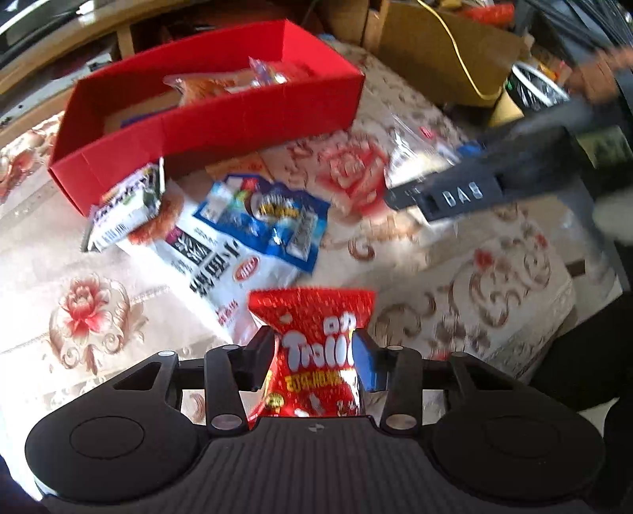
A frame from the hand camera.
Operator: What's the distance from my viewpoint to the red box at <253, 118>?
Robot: 8.7 inches
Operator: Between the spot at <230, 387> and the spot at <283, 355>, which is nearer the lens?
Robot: The spot at <230, 387>
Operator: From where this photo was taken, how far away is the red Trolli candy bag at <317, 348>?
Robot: 5.4 inches
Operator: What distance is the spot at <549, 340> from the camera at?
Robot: 8.4 inches
